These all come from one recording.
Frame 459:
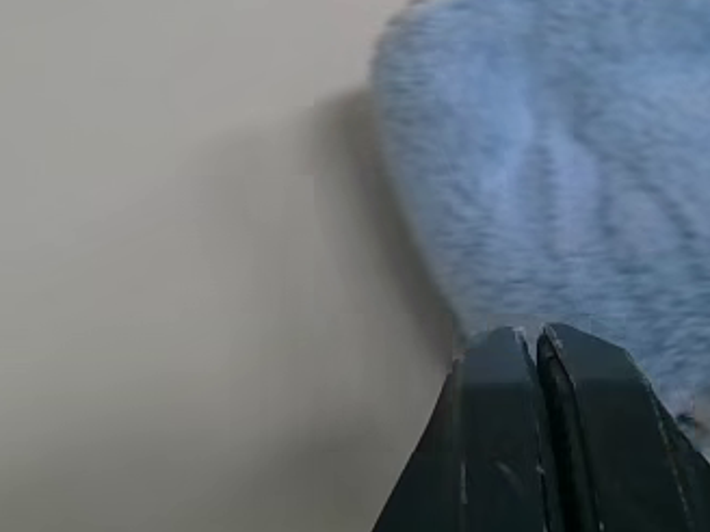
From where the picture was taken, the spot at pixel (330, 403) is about 6.0 in away.
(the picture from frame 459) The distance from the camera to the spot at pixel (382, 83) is 6.8 in.
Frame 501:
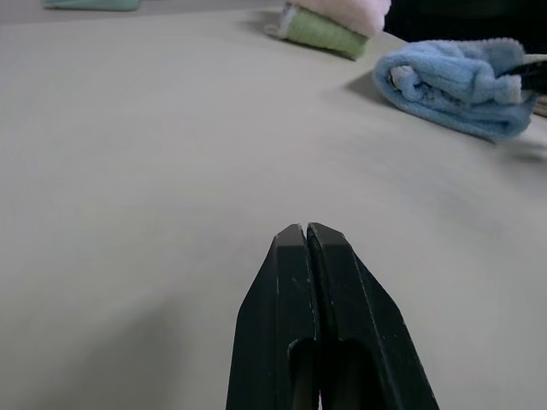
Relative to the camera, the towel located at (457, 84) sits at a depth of 12.4 in.
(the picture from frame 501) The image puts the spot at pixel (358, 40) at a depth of 17.5 in.
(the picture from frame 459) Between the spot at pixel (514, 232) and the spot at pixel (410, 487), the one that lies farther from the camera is the spot at pixel (514, 232).
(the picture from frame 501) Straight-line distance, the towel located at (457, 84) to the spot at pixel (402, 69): 2.1 in.
